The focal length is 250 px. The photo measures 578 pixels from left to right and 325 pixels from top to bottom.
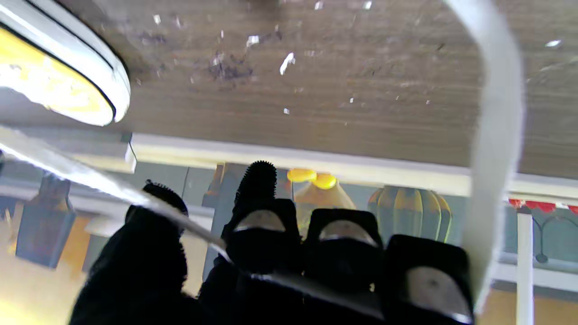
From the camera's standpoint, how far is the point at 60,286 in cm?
55.8

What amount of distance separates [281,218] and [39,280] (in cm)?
79.9

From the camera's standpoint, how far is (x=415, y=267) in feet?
0.202

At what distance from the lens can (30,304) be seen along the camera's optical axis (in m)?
0.574

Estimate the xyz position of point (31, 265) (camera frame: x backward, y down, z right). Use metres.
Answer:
(-0.588, 0.220, -0.604)

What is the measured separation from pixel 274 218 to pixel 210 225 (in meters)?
0.447

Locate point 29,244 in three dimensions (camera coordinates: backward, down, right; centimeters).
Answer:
(-59.7, 17.2, -62.0)

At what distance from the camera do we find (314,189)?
1.428 feet

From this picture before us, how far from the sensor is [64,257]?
565 millimetres

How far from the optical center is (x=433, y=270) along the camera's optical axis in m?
0.060

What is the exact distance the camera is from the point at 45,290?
56.9 centimetres

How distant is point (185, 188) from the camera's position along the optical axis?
1.690ft

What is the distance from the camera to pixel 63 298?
55.3 cm

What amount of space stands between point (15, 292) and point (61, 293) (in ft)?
0.513

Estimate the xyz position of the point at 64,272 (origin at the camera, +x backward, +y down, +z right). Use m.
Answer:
(-0.561, 0.225, -0.498)
